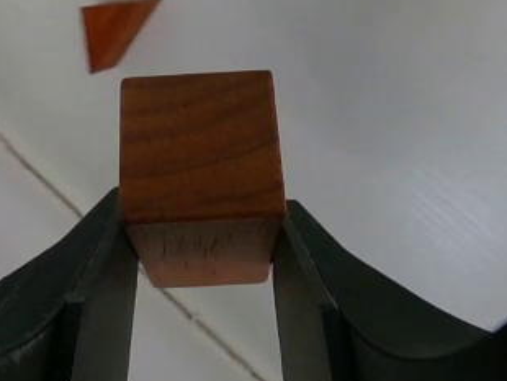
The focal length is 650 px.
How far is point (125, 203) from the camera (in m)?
0.120
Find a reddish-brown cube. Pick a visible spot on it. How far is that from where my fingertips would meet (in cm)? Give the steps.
Where the fingertips would meet: pixel (202, 206), depth ≈ 14.9 cm
Reddish-brown cube: pixel (200, 165), depth ≈ 11.8 cm
Forward = object depth - fingertip depth = 11.8 - 14.9 = -3.1 cm
Right of the fingertips ≈ 0.0 cm
Down from the fingertips ≈ -1.2 cm
Straight-line distance = √(forward² + right² + down²) = √((-3.1)² + 0.0² + (-1.2)²) = 3.3 cm
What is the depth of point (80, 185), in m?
0.459
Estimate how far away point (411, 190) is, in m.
0.347
